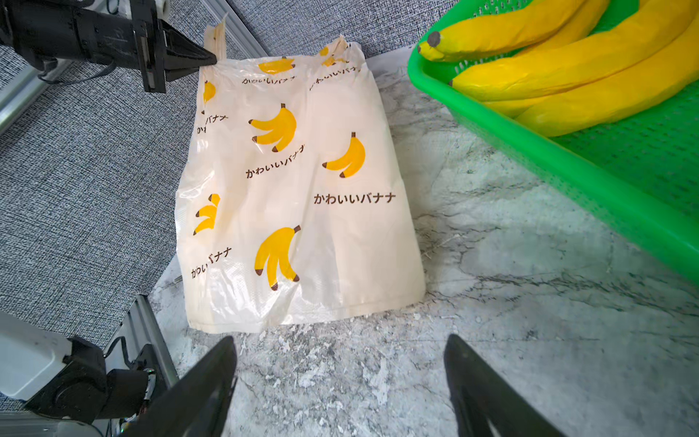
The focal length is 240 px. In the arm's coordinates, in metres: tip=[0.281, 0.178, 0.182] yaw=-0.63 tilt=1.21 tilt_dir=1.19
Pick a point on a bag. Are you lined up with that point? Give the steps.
Bag: at (297, 244)
Spot straight below the gripper: (448, 390)
Offset right in the image ≈ -0.090 m
Offset up in the image ≈ 0.104 m
Image right, in the arm's axes = (cos(yaw), sin(yaw)) = (cos(-0.63), sin(-0.63)) = (0.808, -0.589)
Image up, in the arm's axes = (-sin(yaw), cos(yaw)) = (0.589, 0.808)
Move = offset right × image right + offset up × image up = -0.090 × (0.808, -0.589) + 0.104 × (0.589, 0.808) = (-0.011, 0.137) m
Target = tip + move = (0.281, 0.178) + (-0.011, 0.137) = (0.270, 0.315) m
Distance to move = √((-0.011)² + 0.137²) = 0.137 m
Lined up (within 0.02 m)? 0.137 ≥ 0.02, so no
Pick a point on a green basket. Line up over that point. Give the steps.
Green basket: at (624, 167)
Spot straight below the gripper: (448, 390)
Offset right in the image ≈ 0.183 m
Offset up in the image ≈ 0.138 m
Image right, in the arm's axes = (cos(yaw), sin(yaw)) = (cos(-0.63), sin(-0.63)) = (0.808, -0.589)
Image up, in the arm's axes = (-sin(yaw), cos(yaw)) = (0.589, 0.808)
Move = offset right × image right + offset up × image up = 0.183 × (0.808, -0.589) + 0.138 × (0.589, 0.808) = (0.229, 0.004) m
Target = tip + move = (0.281, 0.178) + (0.229, 0.004) = (0.510, 0.182) m
Distance to move = √(0.229² + 0.004²) = 0.229 m
Lined up already (within 0.02 m)? 0.229 ≥ 0.02, so no
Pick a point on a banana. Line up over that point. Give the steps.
Banana: at (282, 125)
Spot straight below the gripper: (448, 390)
Offset right in the image ≈ -0.107 m
Offset up in the image ≈ 0.259 m
Image right, in the arm's axes = (cos(yaw), sin(yaw)) = (cos(-0.63), sin(-0.63)) = (0.808, -0.589)
Image up, in the arm's axes = (-sin(yaw), cos(yaw)) = (0.589, 0.808)
Move = offset right × image right + offset up × image up = -0.107 × (0.808, -0.589) + 0.259 × (0.589, 0.808) = (0.066, 0.272) m
Target = tip + move = (0.281, 0.178) + (0.066, 0.272) = (0.347, 0.450) m
Distance to move = √(0.066² + 0.272²) = 0.280 m
Lined up already (within 0.02 m)? 0.280 ≥ 0.02, so no
